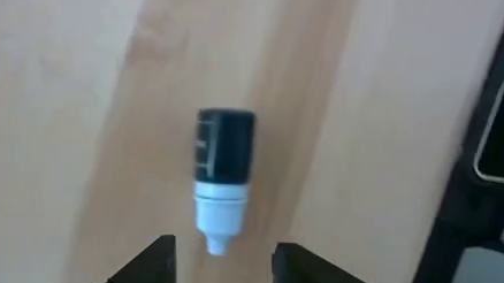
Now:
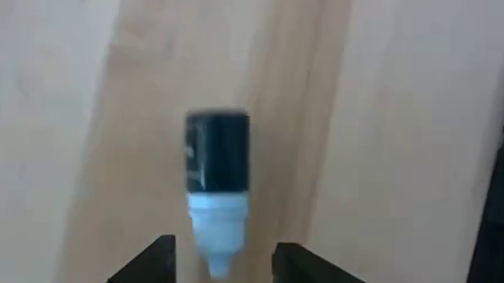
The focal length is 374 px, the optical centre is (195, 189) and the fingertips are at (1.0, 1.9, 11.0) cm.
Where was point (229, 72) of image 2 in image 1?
[238, 71]
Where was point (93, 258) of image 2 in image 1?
[104, 237]
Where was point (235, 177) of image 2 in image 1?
[239, 170]
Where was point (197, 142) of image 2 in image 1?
[208, 137]
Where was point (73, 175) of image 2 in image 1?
[89, 158]
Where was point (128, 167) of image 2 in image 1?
[140, 152]
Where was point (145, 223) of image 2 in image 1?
[153, 208]
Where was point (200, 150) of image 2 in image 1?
[211, 145]
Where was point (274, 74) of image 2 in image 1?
[279, 75]
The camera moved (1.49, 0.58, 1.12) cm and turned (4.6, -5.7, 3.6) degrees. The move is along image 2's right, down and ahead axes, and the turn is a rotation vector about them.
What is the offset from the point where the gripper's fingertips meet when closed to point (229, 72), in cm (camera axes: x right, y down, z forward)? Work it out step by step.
Match in image 1: (238, 71)
Lens distortion: small
Corrected for the turn = (238, 71) rotated by (-4.6, 5.7, -3.6) degrees = (268, 98)
Disparity in x = 268 - 229 = 39 px
Pixels from centre = 268 - 195 = 73 px
Depth = (focal length * move right - pixels from centre * move ahead) / disparity = (374 * 1.49 - 73 * 1.12) / 39 = (557.26 - 81.76) / 39 = 475.5 / 39 = 12.2 cm
Right of the camera = (x - centre x) * depth / focal length = (229 - 195) * 12.2 / 374 = 1.1 cm
Down from the camera = (y - centre y) * depth / focal length = (72 - 189) * 12.2 / 374 = -3.8 cm
Offset = (right, down, depth) - fingertips = (1.1, -3.8, 12.2) - (1.0, 1.9, 11.0) = (0.1, -5.7, 1.2) cm
Would closing now pinch that exact spot? no
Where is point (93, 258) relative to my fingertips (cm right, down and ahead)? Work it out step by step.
Match in image 1: (104, 237)
Lens distortion: small
Corrected for the turn = (104, 237) rotated by (-4.6, 5.7, -3.6) degrees = (146, 271)
Disparity in x = 146 - 93 = 53 px
Pixels from centre = 146 - 195 = -49 px
Depth = (focal length * move right - pixels from centre * move ahead) / disparity = (374 * 1.49 - (-49) * 1.12) / 53 = (557.26 - (-54.88)) / 53 = 612.14 / 53 = 11.5 cm
Right of the camera = (x - centre x) * depth / focal length = (93 - 195) * 11.5 / 374 = -3.1 cm
Down from the camera = (y - centre y) * depth / focal length = (258 - 189) * 11.5 / 374 = 2.1 cm
Offset = (right, down, depth) - fingertips = (-3.1, 2.1, 11.5) - (1.0, 1.9, 11.0) = (-4.1, 0.2, 0.5) cm
Would closing now pinch that exact spot? maybe
